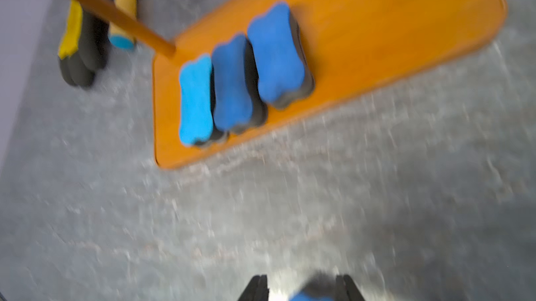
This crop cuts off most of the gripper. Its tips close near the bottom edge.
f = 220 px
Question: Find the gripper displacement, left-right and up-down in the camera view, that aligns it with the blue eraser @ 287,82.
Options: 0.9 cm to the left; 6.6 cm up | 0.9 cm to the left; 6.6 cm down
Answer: 0.9 cm to the left; 6.6 cm up

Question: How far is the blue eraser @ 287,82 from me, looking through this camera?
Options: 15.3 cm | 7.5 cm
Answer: 15.3 cm

